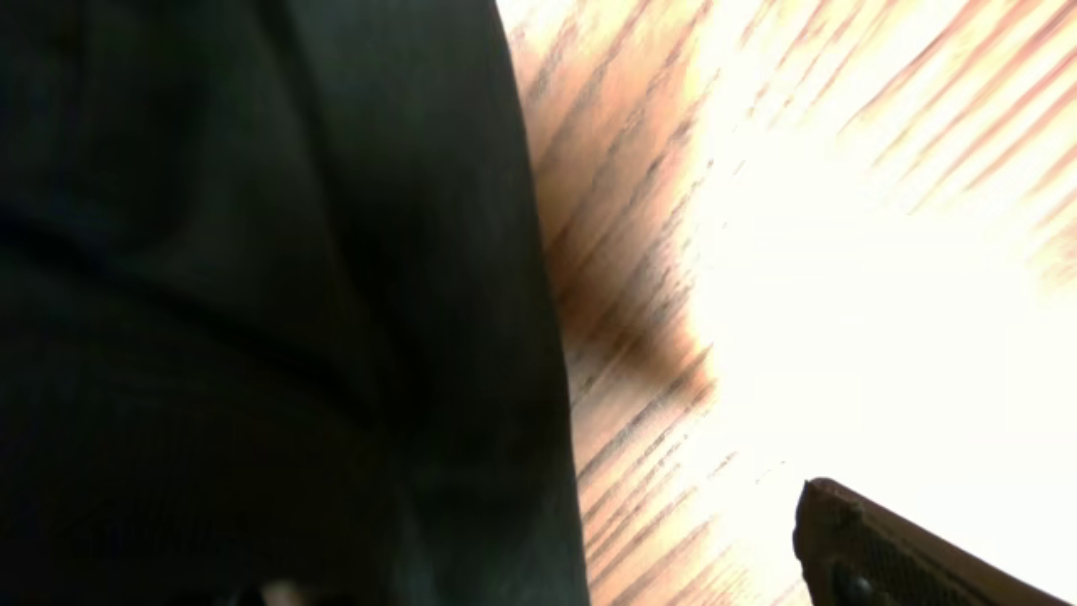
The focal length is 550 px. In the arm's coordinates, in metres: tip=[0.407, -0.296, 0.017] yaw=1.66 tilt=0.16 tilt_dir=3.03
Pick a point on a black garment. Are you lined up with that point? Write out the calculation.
Black garment: at (286, 398)
Going straight down, the gripper lands at: (532, 445)
Offset right in the image ≈ -0.047 m
Offset up in the image ≈ 0.012 m
Image right, in the arm's axes = (cos(yaw), sin(yaw)) = (cos(1.66), sin(1.66)) = (-0.089, 0.996)
Image up, in the arm's axes = (-sin(yaw), cos(yaw)) = (-0.996, -0.089)
Move = offset right * image right + offset up * image up = -0.047 * (-0.089, 0.996) + 0.012 * (-0.996, -0.089) = (-0.008, -0.048) m
Target = tip + move = (0.407, -0.296) + (-0.008, -0.048) = (0.399, -0.344) m
Length of the move = sqrt((-0.008)^2 + (-0.048)^2) = 0.049 m
Lined up (within 0.02 m)? 0.049 >= 0.02, so no
